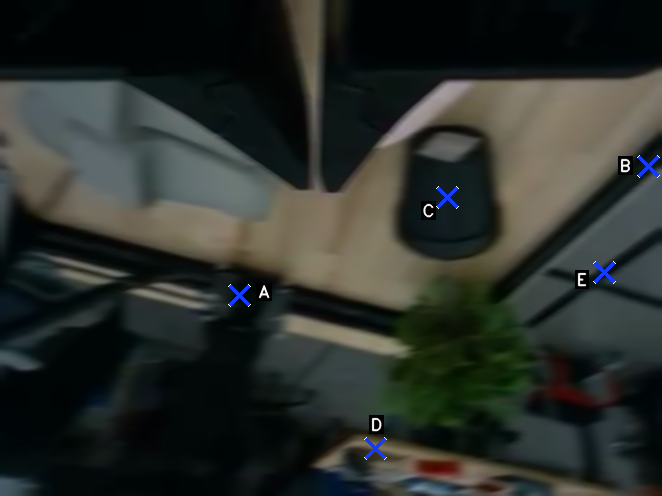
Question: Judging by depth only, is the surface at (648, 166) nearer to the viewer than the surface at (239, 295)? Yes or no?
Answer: yes

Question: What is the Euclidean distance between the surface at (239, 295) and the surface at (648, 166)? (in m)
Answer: 0.59

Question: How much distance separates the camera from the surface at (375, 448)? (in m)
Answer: 1.89

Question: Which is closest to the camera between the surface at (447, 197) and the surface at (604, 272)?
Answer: surface at (447, 197)

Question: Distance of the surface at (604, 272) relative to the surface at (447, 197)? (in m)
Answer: 1.89

